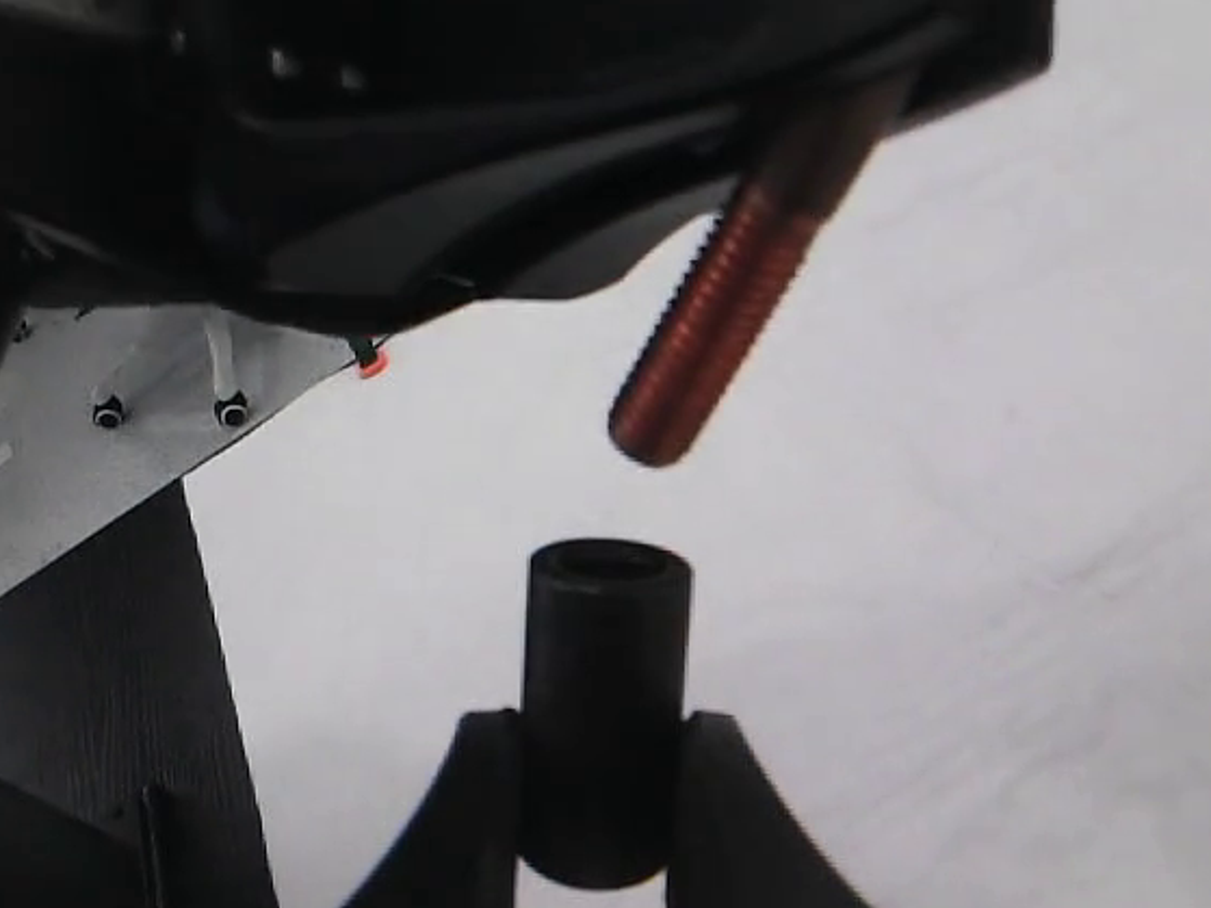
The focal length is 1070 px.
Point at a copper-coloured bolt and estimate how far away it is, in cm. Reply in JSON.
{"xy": [754, 252], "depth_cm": 9.1}
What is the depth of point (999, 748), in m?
0.340
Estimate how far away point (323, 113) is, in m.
0.093
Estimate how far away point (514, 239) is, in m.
0.114
